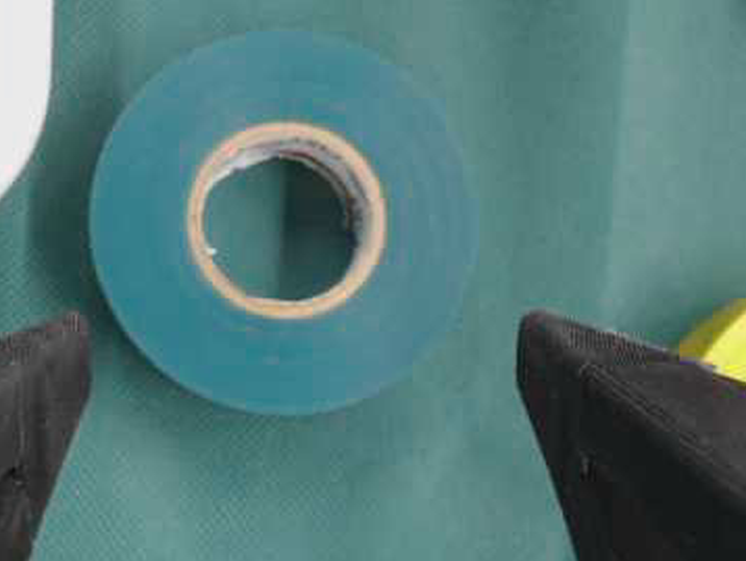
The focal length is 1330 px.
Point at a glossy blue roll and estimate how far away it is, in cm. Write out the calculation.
Position in the image: (253, 361)
Edge pixels: (229, 41), (334, 408)
Apparent span = sqrt((334 - 229)^2 + (408 - 41)^2) = 382 px
Physical span: about 7.1 cm
Distance = focal length * physical span / apparent span = 1330 * 7.1 / 382 = 24.7 cm
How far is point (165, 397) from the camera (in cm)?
25.8
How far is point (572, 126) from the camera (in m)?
0.273
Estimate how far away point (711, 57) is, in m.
0.277
